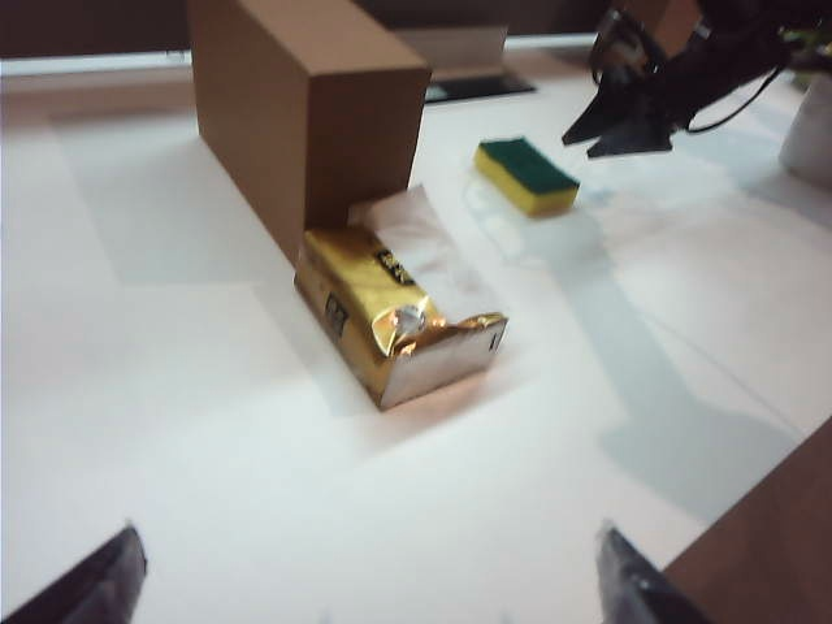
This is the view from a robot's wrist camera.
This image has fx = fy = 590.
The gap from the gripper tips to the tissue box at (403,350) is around 28 cm.
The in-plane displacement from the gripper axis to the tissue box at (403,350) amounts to 1 cm left and 12 cm down.
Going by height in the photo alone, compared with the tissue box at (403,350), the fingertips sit lower.
